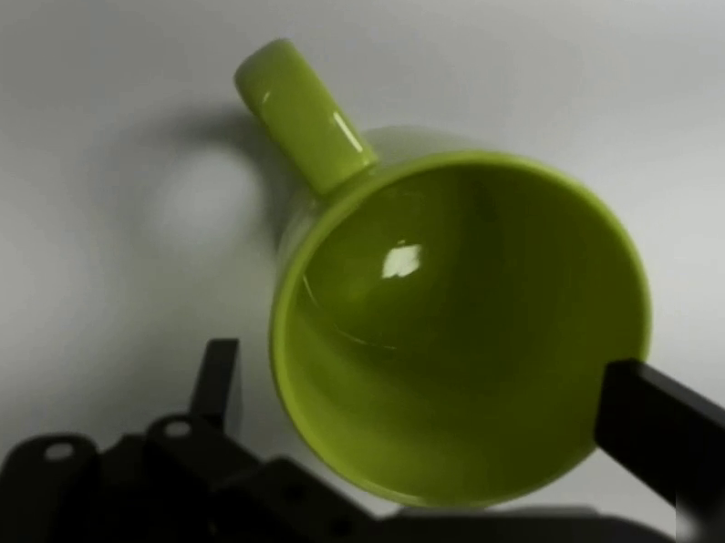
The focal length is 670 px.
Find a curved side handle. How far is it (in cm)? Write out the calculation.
Position in the image: (303, 116)
Edges: (273, 139), (331, 95)
Span in pixels = √((331 − 273)² + (139 − 95)²) = 73 px
Real span ≈ 1.7 cm
Depth = focal length × real span / span in pixels = 670 × 1.7 / 73 = 15.6 cm
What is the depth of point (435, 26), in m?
0.22
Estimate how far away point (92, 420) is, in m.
0.26
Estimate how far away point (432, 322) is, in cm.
22.9
